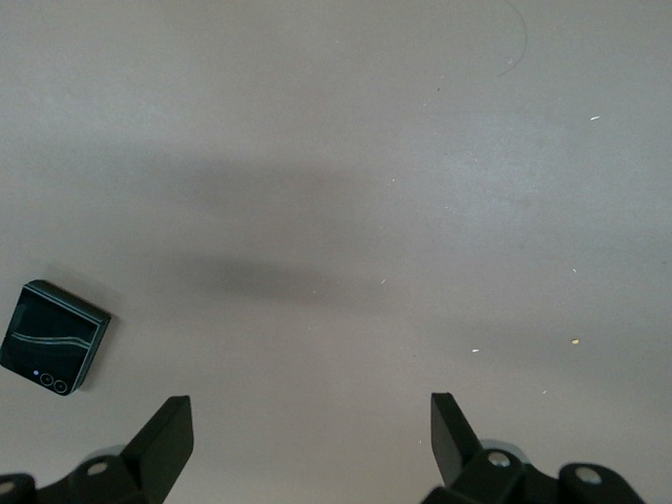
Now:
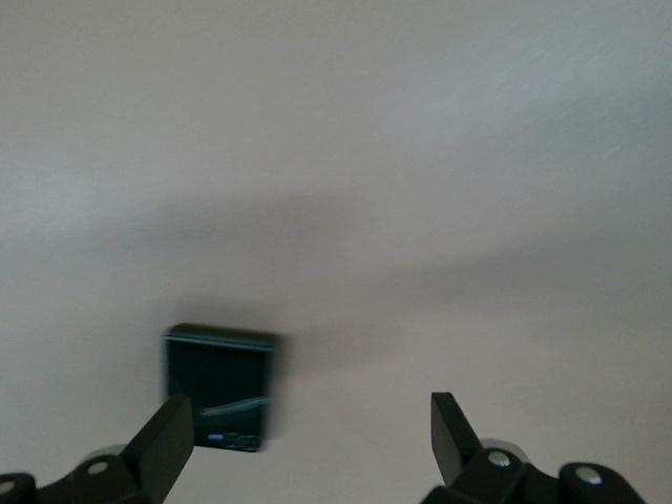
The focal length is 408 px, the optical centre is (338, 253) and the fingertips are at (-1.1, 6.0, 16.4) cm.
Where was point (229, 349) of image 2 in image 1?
[70, 313]
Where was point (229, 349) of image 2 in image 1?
[70, 313]
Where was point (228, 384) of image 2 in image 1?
[60, 338]
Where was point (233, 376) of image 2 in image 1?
[66, 333]
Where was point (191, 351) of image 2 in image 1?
[42, 304]
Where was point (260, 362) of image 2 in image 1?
[90, 332]
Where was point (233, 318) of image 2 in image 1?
[85, 292]
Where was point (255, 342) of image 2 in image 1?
[93, 316]
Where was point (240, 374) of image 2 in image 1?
[72, 334]
